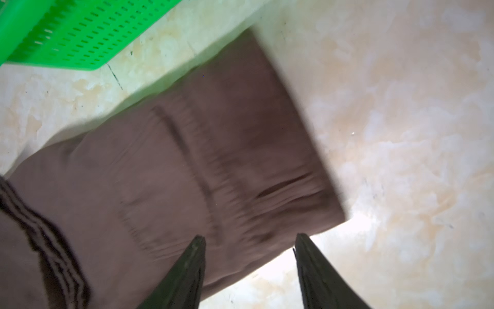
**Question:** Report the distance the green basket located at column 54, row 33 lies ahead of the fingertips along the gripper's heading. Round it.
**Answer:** Roughly 0.10m ahead of the tips.

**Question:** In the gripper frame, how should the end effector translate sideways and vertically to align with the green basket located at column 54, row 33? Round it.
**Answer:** Shift 0.15m to the left and 0.11m up.

